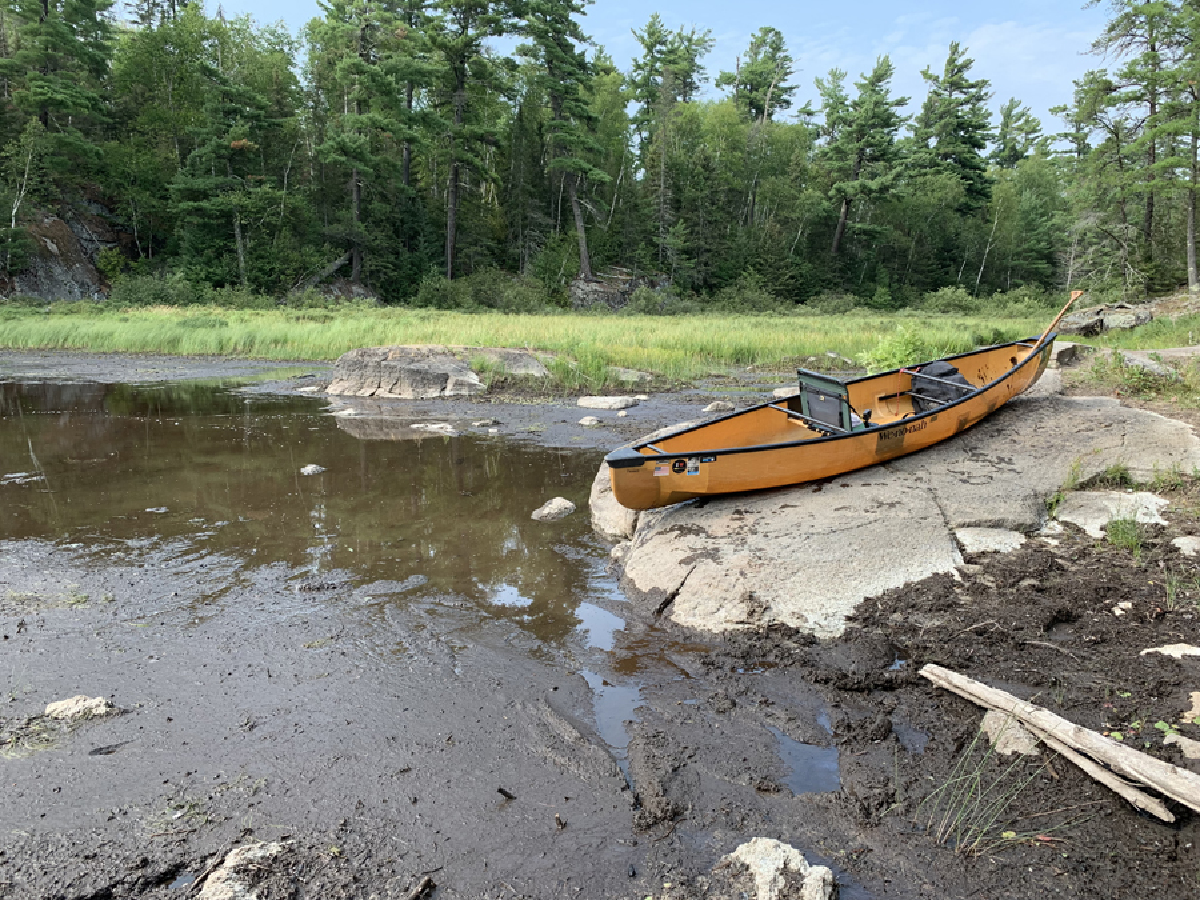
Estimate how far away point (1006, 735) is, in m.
3.20
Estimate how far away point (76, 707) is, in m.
3.54
